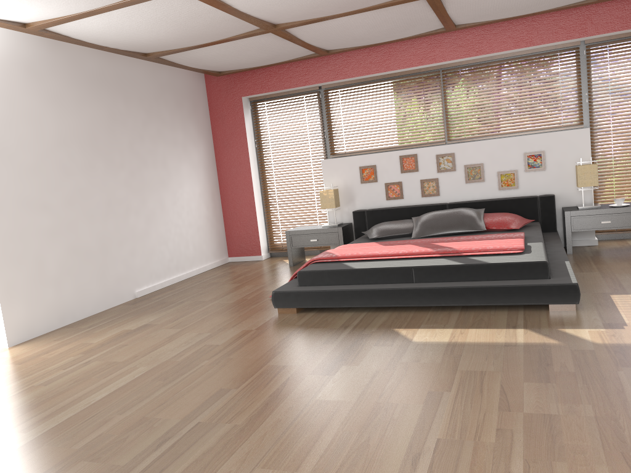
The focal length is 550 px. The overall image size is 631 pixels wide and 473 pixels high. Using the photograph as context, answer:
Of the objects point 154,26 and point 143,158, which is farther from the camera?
point 143,158

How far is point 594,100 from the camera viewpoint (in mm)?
5740

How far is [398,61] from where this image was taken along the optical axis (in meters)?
6.15

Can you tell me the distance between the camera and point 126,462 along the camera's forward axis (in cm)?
222

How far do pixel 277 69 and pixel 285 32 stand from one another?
167cm

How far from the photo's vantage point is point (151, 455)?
2254mm

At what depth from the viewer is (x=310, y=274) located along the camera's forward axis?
14.1 feet

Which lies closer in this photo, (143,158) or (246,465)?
(246,465)

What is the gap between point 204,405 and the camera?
8.85 ft

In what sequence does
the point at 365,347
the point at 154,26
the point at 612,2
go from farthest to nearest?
the point at 612,2
the point at 154,26
the point at 365,347

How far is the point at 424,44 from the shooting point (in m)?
6.03

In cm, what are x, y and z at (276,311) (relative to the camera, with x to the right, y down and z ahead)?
(-31, 60, 440)

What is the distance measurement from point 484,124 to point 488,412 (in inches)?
178

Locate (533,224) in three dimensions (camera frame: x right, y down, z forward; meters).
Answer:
(2.17, -0.12, 5.45)

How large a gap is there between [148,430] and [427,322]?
1929mm

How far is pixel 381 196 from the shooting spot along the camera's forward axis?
6358mm

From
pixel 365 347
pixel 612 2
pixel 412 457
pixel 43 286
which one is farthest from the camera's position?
pixel 612 2

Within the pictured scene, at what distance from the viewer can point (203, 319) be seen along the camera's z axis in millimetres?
4405

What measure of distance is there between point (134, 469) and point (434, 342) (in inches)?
71.4

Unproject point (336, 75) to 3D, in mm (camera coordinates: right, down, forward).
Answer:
(250, -1896, 6429)

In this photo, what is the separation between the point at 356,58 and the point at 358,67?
0.35ft

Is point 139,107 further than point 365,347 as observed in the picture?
Yes

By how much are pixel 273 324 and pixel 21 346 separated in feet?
6.45
